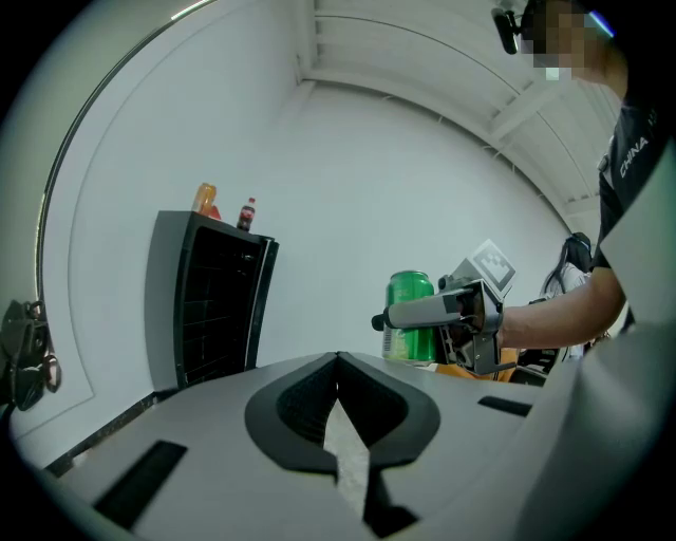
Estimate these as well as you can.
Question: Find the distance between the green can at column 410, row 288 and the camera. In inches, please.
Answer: 7.4

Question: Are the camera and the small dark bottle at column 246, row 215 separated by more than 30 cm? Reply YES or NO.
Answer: YES.

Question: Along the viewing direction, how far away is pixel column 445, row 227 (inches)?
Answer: 40.6

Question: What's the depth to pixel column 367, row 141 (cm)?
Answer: 101.9

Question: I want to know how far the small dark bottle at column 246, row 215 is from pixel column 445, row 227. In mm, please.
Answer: 1263

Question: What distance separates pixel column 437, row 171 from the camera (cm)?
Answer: 103.9

